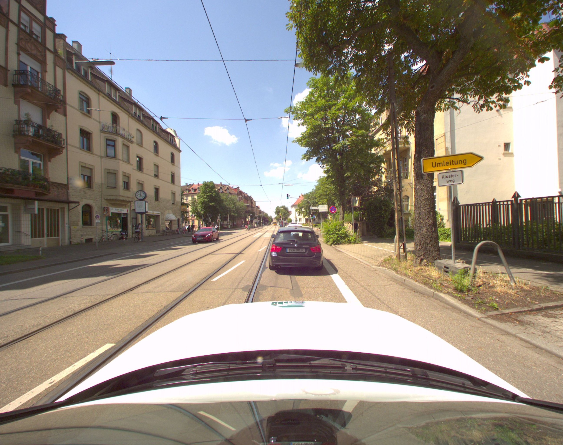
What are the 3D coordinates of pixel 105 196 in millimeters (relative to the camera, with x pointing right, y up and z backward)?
(-18365, 2521, -21464)

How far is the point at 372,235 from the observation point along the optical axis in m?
20.1

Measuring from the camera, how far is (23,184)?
14.7m

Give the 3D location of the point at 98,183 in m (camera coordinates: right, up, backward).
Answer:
(-18.63, 3.71, -21.01)

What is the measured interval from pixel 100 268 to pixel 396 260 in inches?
431

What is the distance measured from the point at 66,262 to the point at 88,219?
41.6 ft

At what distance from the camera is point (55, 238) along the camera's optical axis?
17.1m

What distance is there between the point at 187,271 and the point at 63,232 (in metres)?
18.6

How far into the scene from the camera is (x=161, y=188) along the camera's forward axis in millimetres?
32712

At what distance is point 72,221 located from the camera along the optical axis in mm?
18193

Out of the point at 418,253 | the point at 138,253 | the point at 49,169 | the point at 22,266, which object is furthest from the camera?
the point at 49,169

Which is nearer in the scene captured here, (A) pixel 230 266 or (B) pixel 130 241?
(A) pixel 230 266

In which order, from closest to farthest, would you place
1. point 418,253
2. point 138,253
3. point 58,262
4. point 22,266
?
point 418,253 → point 22,266 → point 58,262 → point 138,253

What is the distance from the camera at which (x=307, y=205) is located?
55.5 m

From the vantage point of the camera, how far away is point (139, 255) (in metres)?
11.7

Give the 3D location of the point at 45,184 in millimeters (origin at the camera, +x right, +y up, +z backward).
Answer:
(-17640, 2647, -15476)

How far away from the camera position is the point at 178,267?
25.7ft

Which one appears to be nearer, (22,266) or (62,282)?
(62,282)

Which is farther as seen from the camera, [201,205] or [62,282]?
[201,205]

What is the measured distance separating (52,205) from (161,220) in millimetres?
15894

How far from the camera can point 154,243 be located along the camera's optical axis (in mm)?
21366

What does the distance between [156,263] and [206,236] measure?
10936 mm

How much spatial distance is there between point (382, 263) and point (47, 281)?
1071 cm
